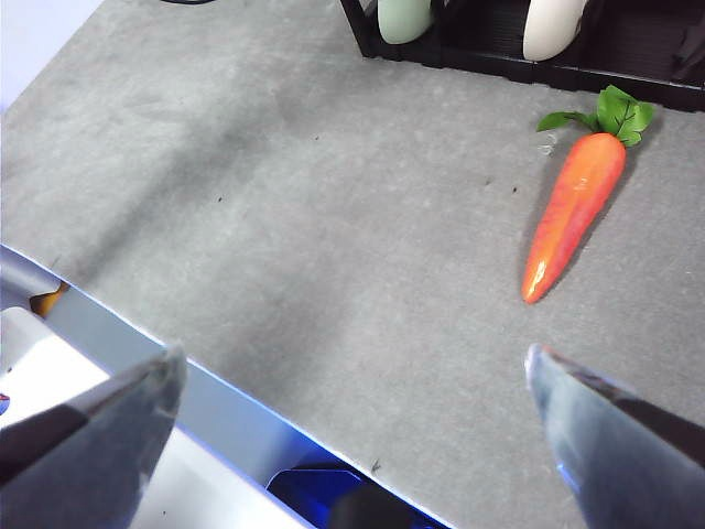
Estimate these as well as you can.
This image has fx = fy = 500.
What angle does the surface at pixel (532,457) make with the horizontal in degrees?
0

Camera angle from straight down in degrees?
33

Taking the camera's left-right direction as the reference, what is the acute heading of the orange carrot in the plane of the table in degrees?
55

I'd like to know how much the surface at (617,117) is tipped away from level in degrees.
24

